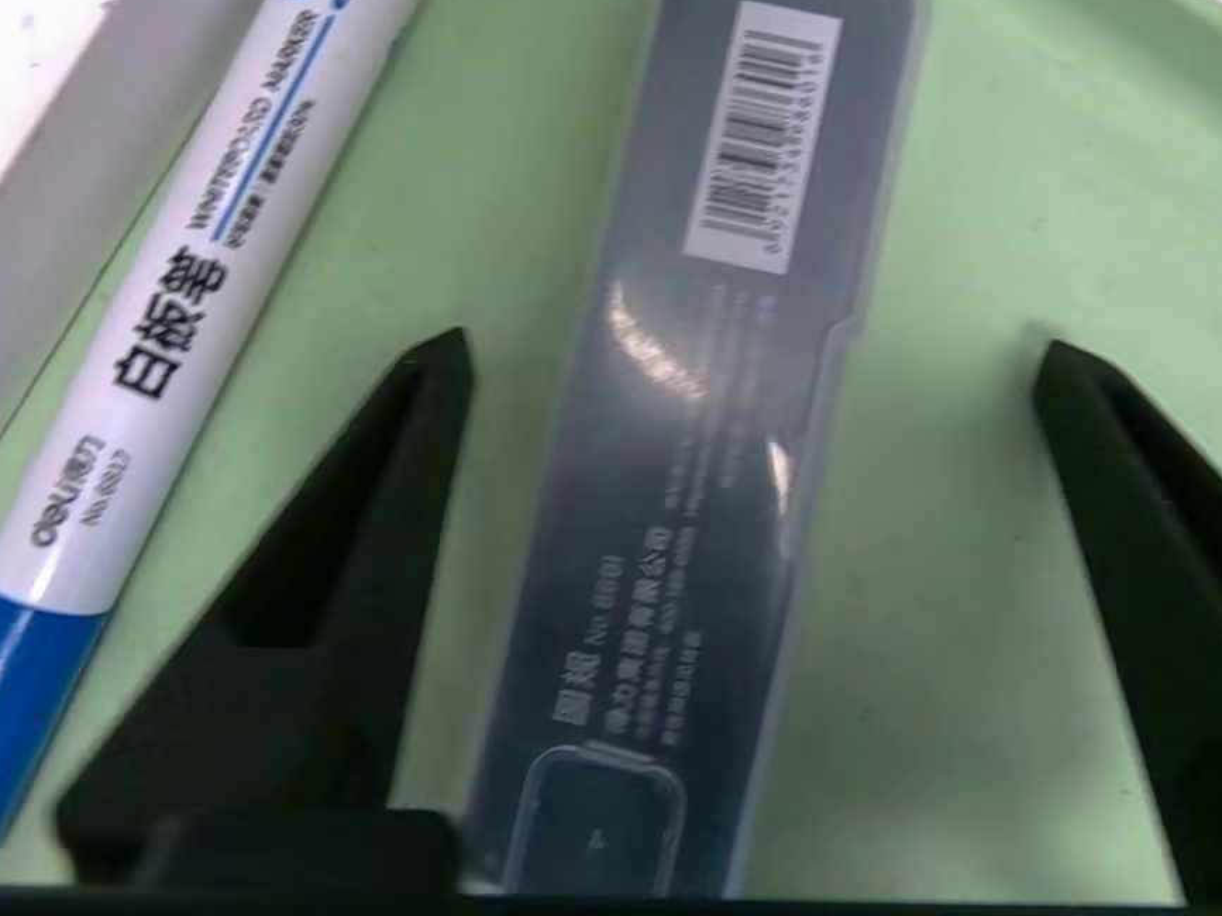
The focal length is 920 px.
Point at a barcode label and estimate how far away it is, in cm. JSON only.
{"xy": [781, 47], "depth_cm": 11.7}
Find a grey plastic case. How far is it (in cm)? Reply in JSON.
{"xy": [649, 639], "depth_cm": 10.7}
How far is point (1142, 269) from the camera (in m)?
0.128
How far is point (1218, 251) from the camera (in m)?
0.128
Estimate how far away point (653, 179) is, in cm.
11.4
